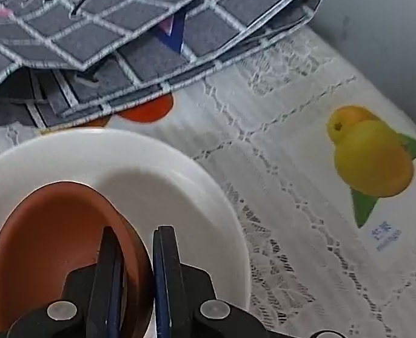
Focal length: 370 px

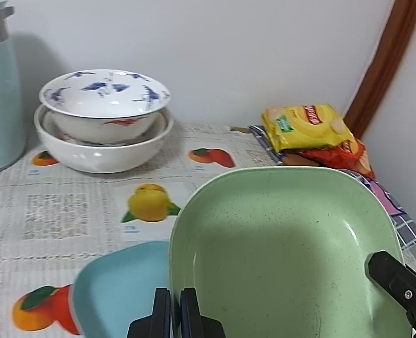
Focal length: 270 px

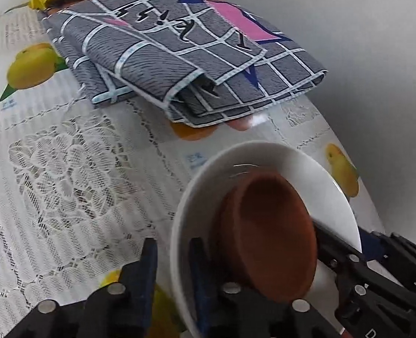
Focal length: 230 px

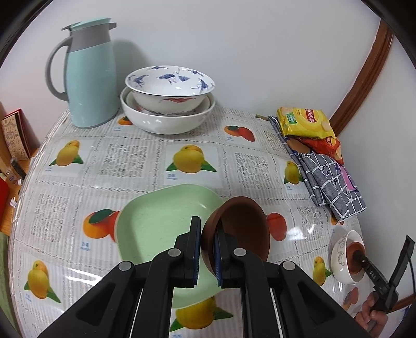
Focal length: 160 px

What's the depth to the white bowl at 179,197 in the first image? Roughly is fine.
14cm, roughly.
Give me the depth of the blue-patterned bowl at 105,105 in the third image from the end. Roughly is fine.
Depth: 42cm.
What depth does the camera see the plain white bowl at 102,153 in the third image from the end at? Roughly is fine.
Close to 30cm.
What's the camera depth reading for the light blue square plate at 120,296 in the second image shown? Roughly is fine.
It's 22cm away.
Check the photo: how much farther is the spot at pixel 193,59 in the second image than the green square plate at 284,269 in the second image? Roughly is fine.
by 34cm
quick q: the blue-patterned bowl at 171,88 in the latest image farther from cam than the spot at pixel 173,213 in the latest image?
Yes
